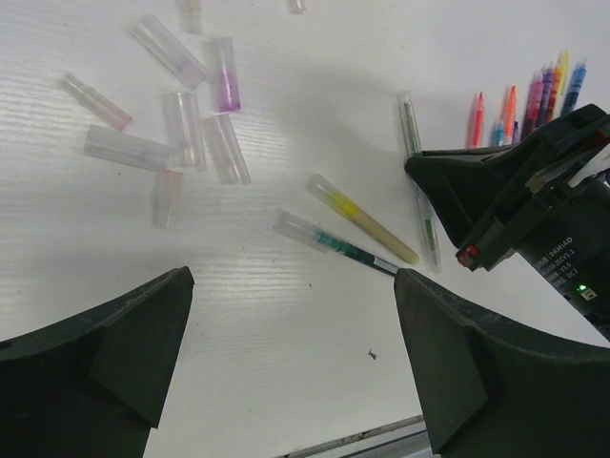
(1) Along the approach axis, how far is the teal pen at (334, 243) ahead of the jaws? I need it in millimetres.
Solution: 80
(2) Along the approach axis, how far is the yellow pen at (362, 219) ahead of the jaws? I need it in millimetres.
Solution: 97
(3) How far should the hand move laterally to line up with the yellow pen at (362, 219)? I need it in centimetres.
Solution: right: 4.6
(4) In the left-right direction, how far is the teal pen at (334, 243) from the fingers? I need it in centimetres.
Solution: right: 2.5
